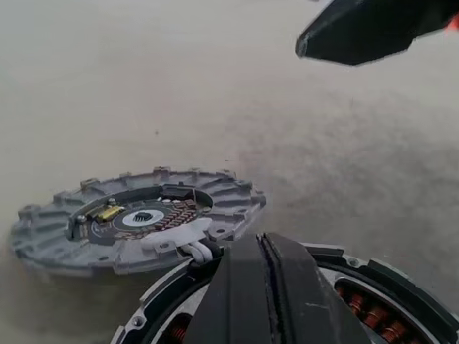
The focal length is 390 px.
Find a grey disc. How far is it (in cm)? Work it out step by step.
Position in the image: (89, 233)
Endpoints: (10, 243), (265, 200)
Span in the image = √((265 − 10)² + (243 − 200)²) = 259 px
Actual span ≈ 9.0 cm
Depth = focal length × actual span / span in the image = 390 × 9.0 / 259 = 13.6 cm
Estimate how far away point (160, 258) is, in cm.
11.3
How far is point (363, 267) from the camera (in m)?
0.114
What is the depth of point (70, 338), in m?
0.112
